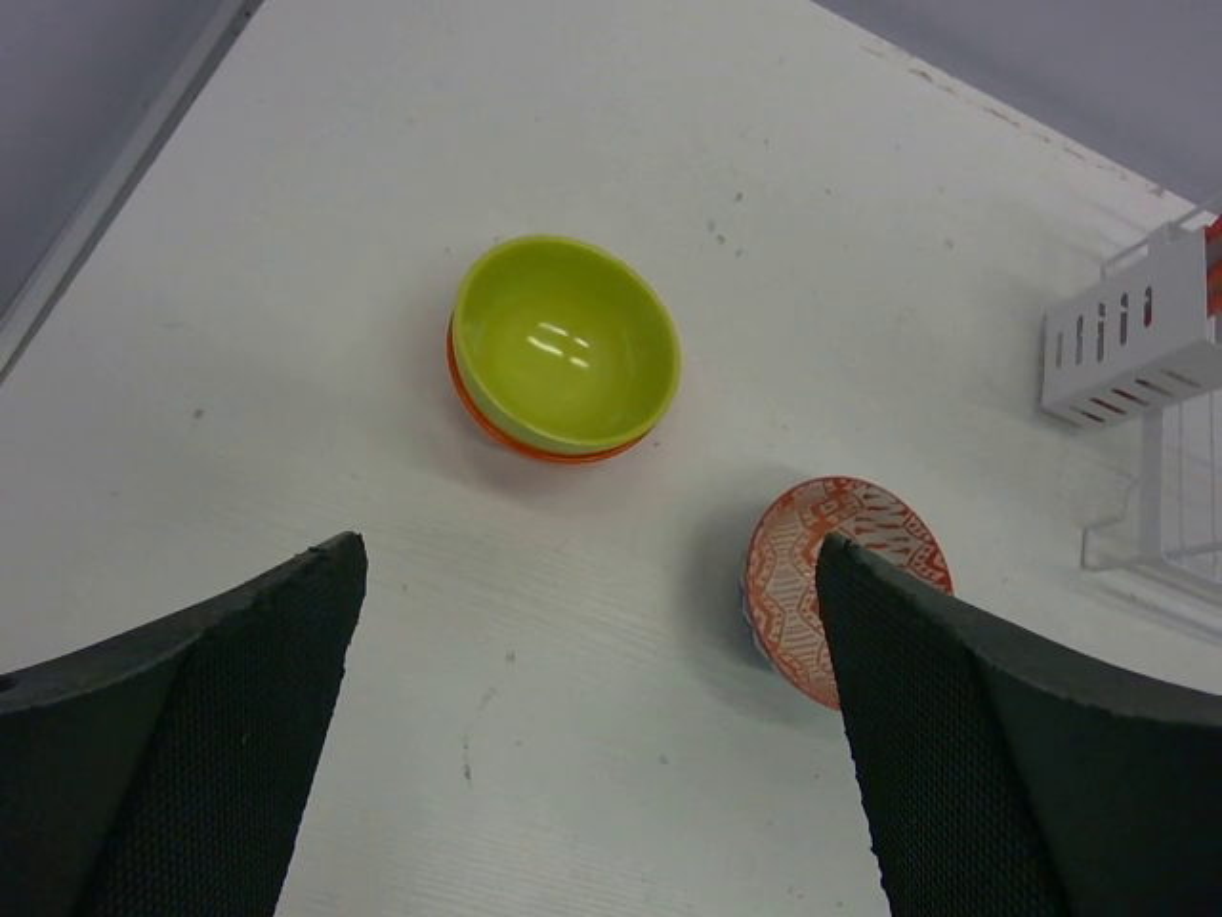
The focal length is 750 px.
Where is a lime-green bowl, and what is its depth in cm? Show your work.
Pixel: (566, 344)
Edge pixels: (447, 334), (680, 367)
Size in the image = √((680 - 447)² + (367 - 334)²) = 235 px
True size ≈ 11.3 cm
Depth = focal length × true size / size in the image = 750 × 11.3 / 235 = 36.1 cm
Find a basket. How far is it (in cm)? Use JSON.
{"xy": [1127, 344], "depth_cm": 44.7}
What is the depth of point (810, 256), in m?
0.487
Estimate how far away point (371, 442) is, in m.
0.374
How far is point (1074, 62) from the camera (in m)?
0.573
